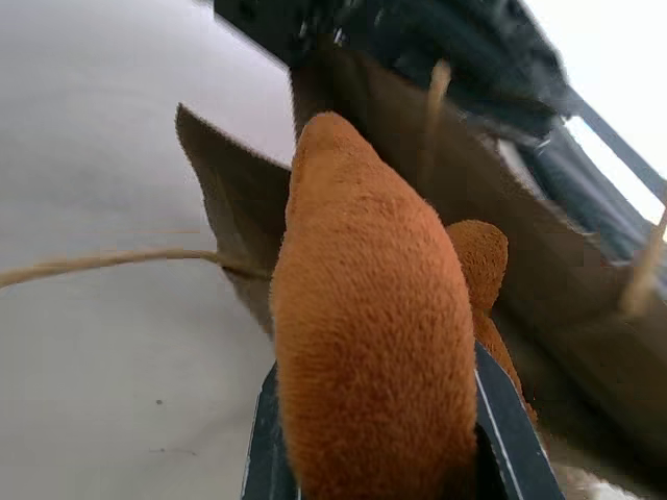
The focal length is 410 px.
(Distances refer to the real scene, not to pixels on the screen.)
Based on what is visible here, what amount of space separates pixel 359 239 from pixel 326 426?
23 mm

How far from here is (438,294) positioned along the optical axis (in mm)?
52

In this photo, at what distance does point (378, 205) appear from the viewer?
0.06 meters

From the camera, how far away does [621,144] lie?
79.4cm

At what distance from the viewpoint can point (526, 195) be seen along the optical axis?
3.47 inches

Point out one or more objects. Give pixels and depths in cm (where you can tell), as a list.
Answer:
- orange-brown plush toy (370, 345): 4.8 cm
- paper bag (224, 172)

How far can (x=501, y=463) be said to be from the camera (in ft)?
0.17

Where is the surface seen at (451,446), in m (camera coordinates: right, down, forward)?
(0.016, 0.025, 0.052)

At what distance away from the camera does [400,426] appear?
0.05m

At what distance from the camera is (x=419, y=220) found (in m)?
0.06

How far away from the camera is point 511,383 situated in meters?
0.06

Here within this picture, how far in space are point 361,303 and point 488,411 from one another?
0.03m

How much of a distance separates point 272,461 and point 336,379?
16mm

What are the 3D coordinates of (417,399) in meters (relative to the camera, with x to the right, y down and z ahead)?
(0.011, 0.018, 0.049)

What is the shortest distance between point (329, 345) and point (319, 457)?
0.044 ft
